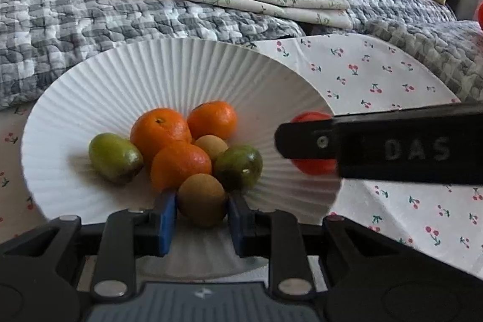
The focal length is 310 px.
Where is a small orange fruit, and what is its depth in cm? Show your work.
Location: (177, 161)
Edges: (150, 176), (205, 152)
Size in the image = √((205 - 150)² + (176 - 152)²) = 60 px
True size ≈ 3.4 cm
Depth = focal length · true size / size in the image = 310 · 3.4 / 60 = 17.6 cm
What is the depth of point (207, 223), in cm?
13.8
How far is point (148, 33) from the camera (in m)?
0.293
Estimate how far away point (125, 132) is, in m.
0.228
